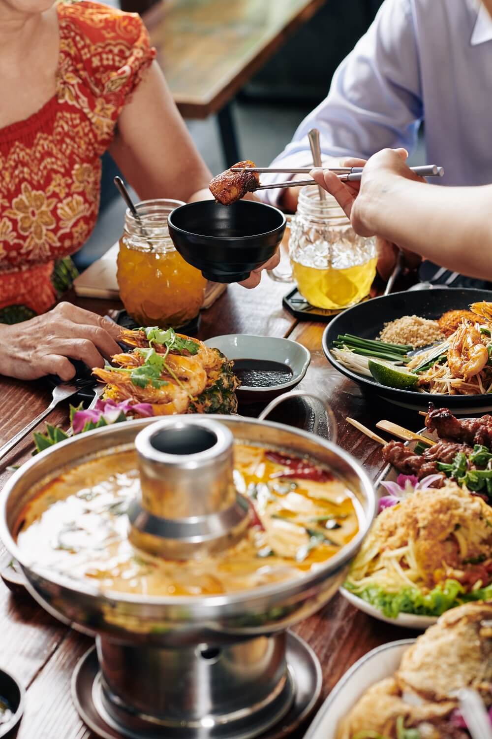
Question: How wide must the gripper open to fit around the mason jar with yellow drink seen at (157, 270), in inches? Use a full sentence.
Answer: Width-wise, the mason jar with yellow drink seen at (157, 270) comes in at 3.0 in.

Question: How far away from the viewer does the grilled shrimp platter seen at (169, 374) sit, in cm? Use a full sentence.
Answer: The z-distance from the camera to the grilled shrimp platter seen at (169, 374) is 111.2 cm.

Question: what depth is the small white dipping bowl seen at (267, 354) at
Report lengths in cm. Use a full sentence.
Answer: The small white dipping bowl seen at (267, 354) is at a depth of 124.4 cm.

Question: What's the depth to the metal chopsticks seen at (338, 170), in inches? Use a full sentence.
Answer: In this image, the depth of the metal chopsticks seen at (338, 170) is roughly 47.6 in.

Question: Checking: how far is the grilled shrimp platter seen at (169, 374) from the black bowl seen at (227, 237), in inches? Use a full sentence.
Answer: The real-world distance between the grilled shrimp platter seen at (169, 374) and the black bowl seen at (227, 237) is approximately 5.9 in.

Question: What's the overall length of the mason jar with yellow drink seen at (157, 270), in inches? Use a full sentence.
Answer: The longest side of the mason jar with yellow drink seen at (157, 270) is approximately 5.4 in.

